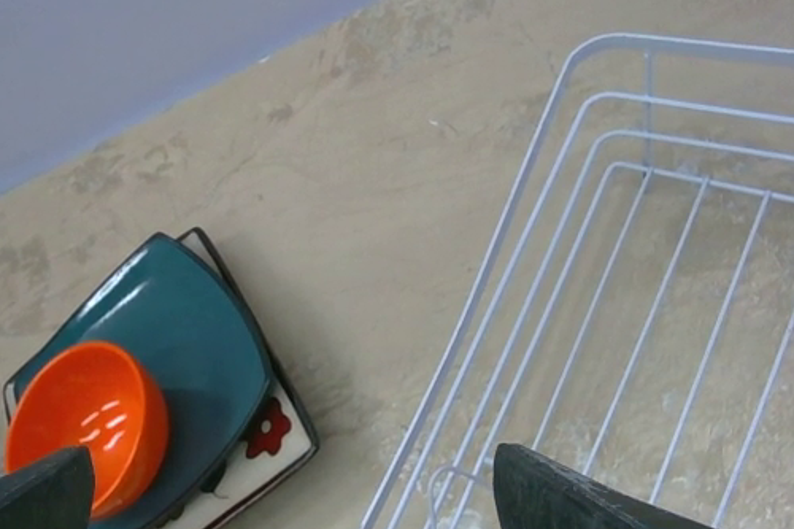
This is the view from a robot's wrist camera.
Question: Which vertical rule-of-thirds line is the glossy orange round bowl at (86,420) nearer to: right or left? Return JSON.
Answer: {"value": "left"}

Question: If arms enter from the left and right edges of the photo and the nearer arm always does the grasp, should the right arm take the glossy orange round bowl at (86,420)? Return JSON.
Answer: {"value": "no"}

